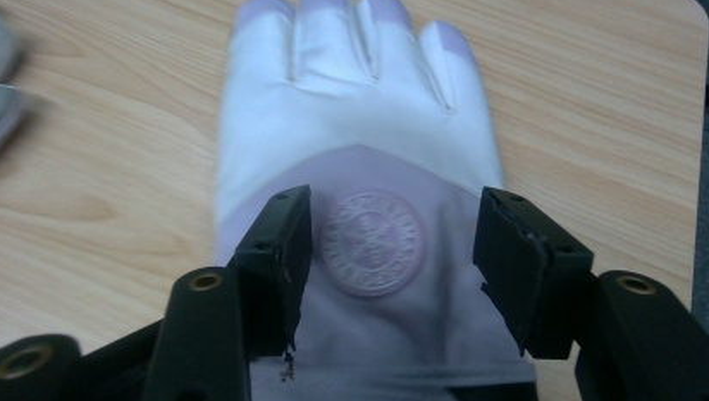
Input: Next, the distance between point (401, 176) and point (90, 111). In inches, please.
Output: 6.0 inches
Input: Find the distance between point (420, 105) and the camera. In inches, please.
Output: 4.9 inches
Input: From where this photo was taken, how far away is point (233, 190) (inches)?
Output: 4.1 inches
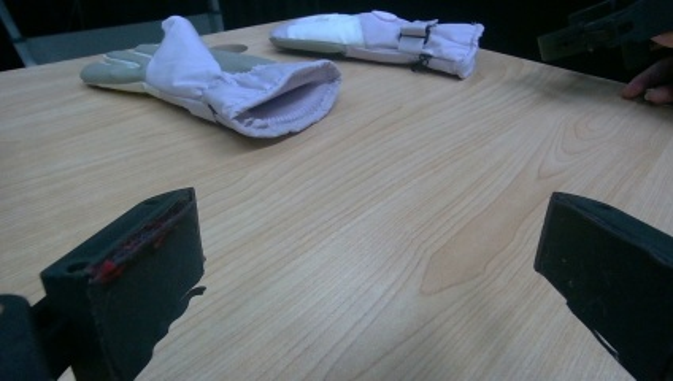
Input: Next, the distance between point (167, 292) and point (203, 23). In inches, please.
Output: 71.5 inches
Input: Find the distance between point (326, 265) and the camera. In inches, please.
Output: 6.4 inches
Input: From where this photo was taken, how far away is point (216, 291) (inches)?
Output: 5.9 inches
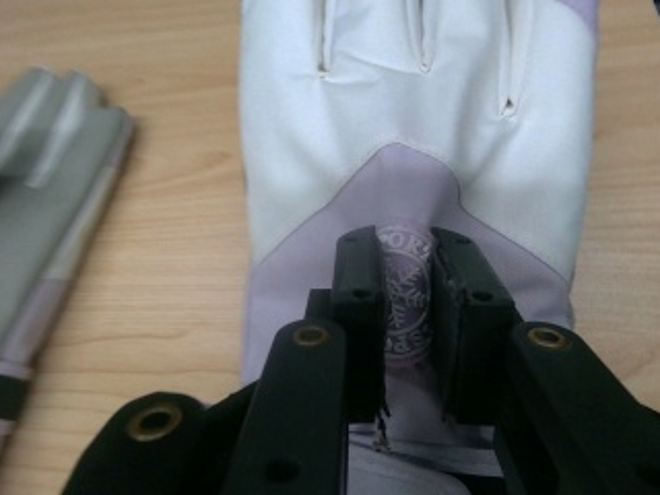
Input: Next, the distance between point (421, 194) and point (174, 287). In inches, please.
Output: 5.5 inches
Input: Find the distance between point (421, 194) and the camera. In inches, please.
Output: 4.1 inches
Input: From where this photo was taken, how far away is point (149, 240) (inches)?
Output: 8.8 inches
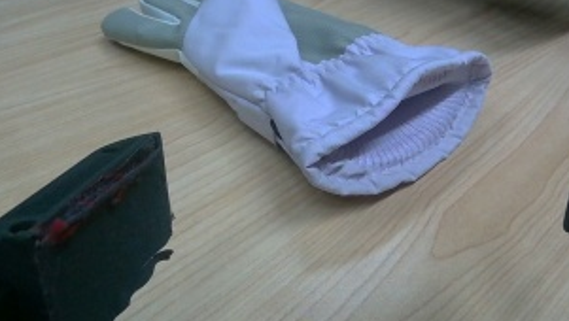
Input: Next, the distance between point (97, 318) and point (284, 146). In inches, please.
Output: 4.4 inches
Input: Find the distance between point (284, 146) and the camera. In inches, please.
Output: 6.8 inches
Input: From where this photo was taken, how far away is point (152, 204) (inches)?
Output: 3.3 inches
